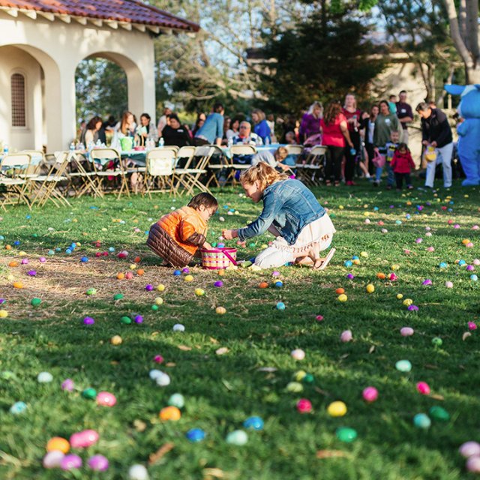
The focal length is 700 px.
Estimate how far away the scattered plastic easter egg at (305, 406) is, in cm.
303.1
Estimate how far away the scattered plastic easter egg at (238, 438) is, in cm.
270.9
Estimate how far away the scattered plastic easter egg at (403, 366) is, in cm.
356.1
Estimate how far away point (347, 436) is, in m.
2.752
